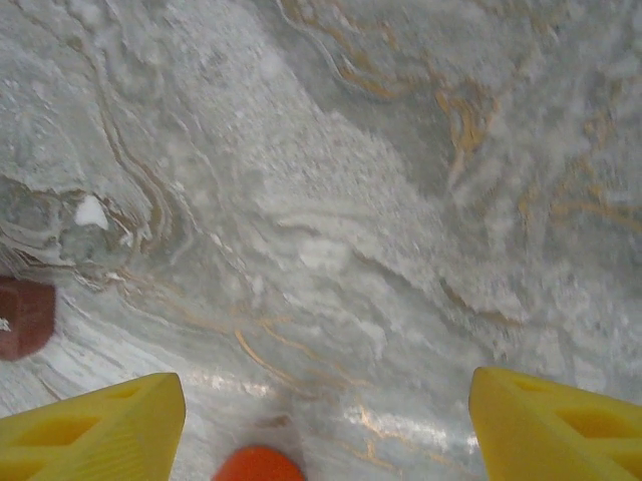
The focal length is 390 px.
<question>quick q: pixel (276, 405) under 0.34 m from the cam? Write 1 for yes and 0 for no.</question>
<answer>1</answer>
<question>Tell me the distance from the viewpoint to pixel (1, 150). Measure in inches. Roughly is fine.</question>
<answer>9 in</answer>
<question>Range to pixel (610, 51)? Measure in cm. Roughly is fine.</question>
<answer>15 cm</answer>
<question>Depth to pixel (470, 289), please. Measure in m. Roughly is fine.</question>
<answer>0.17 m</answer>
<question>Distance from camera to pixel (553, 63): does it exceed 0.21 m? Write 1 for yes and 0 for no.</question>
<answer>0</answer>
